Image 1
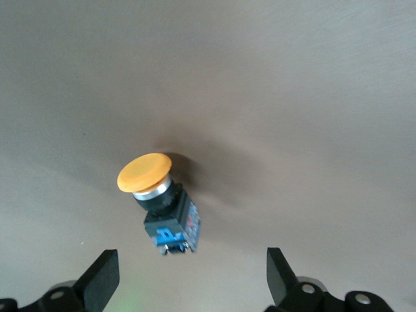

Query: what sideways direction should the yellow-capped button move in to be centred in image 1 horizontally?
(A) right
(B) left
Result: A
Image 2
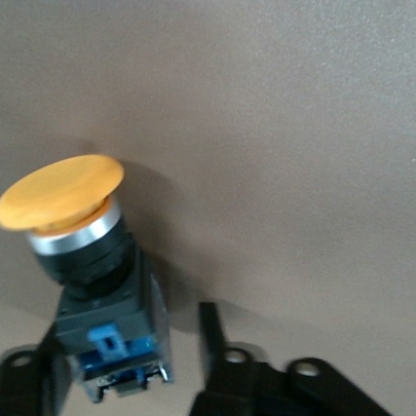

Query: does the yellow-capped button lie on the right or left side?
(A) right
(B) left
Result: B
